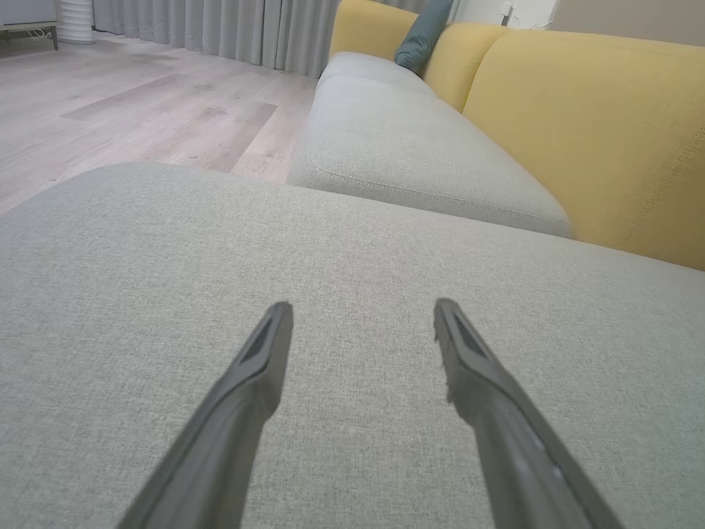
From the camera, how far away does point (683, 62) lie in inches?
23.59

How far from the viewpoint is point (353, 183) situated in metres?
0.626

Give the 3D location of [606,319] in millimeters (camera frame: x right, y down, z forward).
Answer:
(232, 50, 314)

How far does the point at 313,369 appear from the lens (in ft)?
0.711

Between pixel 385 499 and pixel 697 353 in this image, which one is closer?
pixel 385 499

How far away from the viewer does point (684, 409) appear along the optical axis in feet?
0.804

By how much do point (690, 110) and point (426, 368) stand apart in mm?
680

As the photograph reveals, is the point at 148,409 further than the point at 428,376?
No

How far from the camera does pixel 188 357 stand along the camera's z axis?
0.685 feet

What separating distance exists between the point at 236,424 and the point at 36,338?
208mm

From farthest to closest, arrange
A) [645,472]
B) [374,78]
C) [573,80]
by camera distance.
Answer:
1. [374,78]
2. [573,80]
3. [645,472]

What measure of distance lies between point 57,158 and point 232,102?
118.1 cm

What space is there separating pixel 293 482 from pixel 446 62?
2.161 m

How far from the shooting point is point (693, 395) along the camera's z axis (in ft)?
0.844

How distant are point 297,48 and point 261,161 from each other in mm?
2494

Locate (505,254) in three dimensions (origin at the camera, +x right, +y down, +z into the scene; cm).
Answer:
(16.8, -1.1, 38.9)

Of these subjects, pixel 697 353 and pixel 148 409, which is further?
pixel 697 353

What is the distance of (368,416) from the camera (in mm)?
200

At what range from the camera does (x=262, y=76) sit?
10.017ft

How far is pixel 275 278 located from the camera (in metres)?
0.279

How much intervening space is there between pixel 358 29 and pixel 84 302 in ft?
9.350

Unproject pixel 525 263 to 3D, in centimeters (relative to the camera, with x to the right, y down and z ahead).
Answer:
(18.5, -0.1, 37.8)

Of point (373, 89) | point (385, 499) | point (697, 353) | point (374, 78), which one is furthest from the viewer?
point (374, 78)
